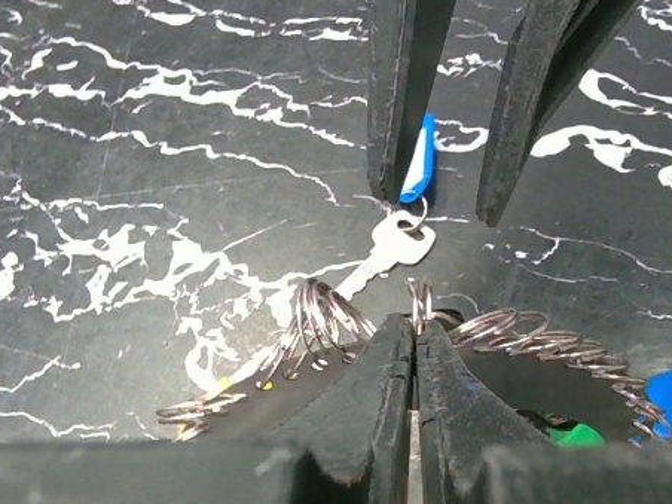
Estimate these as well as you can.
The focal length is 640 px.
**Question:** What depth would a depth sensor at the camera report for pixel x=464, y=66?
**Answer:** 327 millimetres.

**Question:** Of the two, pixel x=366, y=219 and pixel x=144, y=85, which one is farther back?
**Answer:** Pixel x=144, y=85 is more distant.

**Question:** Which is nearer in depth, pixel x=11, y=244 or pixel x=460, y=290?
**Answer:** Pixel x=460, y=290 is nearer.

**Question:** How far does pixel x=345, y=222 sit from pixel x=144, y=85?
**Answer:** Somewhere around 149 millimetres.

